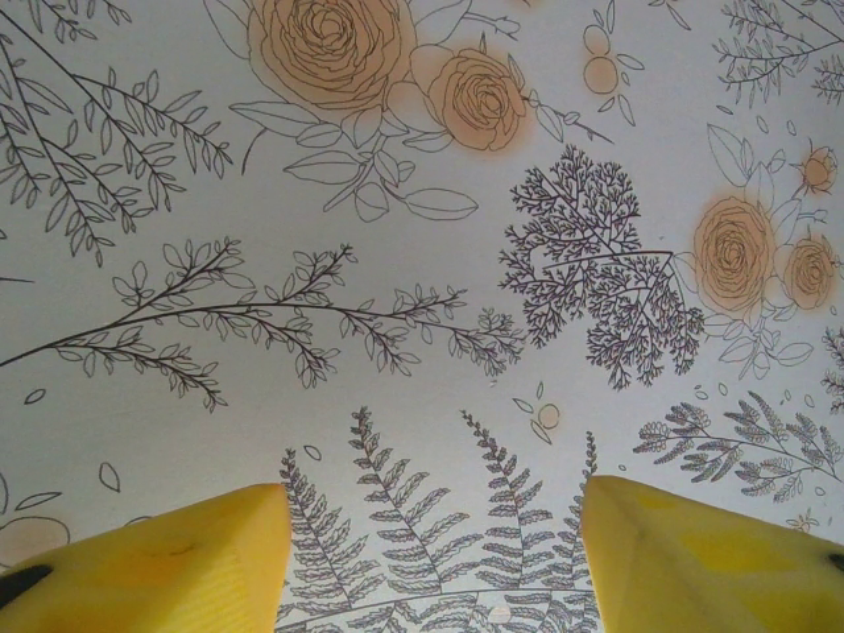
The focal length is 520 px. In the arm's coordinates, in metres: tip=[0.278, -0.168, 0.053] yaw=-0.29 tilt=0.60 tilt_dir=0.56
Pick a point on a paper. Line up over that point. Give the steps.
Paper: at (420, 263)
Where the gripper would land: (371, 452)
Offset right in the image ≈ 0.014 m
Offset up in the image ≈ 0.048 m
Image right, in the arm's axes = (cos(yaw), sin(yaw)) = (cos(-0.29), sin(-0.29)) = (0.958, -0.286)
Image up, in the arm's axes = (-sin(yaw), cos(yaw)) = (0.286, 0.958)
Move = offset right × image right + offset up × image up = 0.014 × (0.958, -0.286) + 0.048 × (0.286, 0.958) = (0.027, 0.042) m
New position = tip + move = (0.278, -0.168) + (0.027, 0.042) = (0.305, -0.126) m
Distance to move = √(0.027² + 0.042²) = 0.050 m
Lined up already (within 0.02 m)? 0.050 ≥ 0.02, so no
